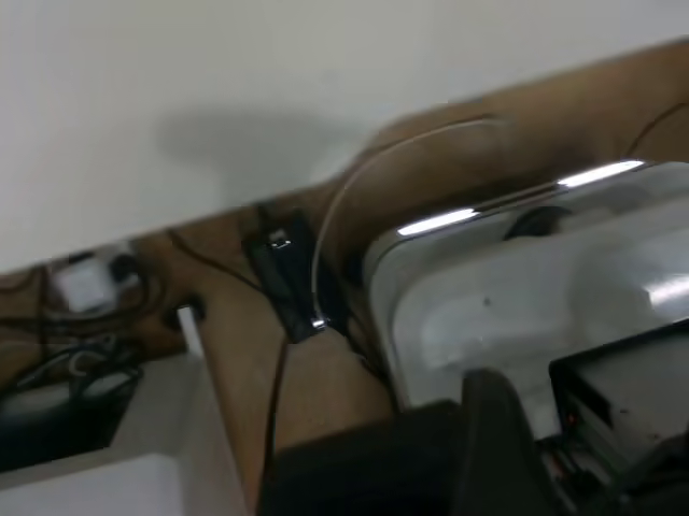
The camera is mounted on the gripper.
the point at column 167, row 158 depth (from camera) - 35.9 centimeters
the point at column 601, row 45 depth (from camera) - 38.4 centimeters
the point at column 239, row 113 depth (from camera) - 36.0 centimeters
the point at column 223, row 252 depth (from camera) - 84.0 centimeters
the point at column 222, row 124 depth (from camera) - 36.0 centimeters
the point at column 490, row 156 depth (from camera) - 85.9 centimeters
